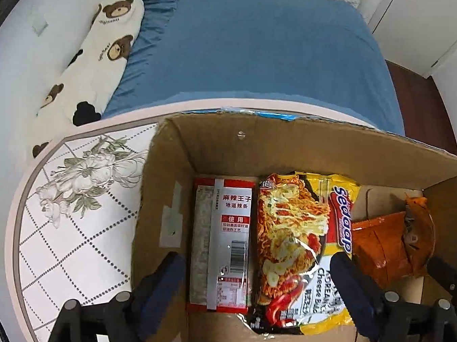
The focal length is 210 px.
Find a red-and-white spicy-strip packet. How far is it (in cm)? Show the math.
Location: (220, 247)
Edges: (192, 243), (248, 247)
Size in pixels = √((248 − 192)² + (247 − 243)²) = 56 px
Physical size ≈ 5.6 cm
Depth = focal length × physical size / size in pixels = 210 × 5.6 / 56 = 21.0 cm
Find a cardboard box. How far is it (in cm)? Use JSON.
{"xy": [173, 156], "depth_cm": 14.4}
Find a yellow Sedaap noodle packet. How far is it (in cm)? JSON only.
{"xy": [302, 237], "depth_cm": 17.8}
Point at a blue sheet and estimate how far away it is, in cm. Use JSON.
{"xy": [254, 51], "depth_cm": 67.3}
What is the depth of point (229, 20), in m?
0.699
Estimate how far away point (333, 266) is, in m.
0.105
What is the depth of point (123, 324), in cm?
5.3
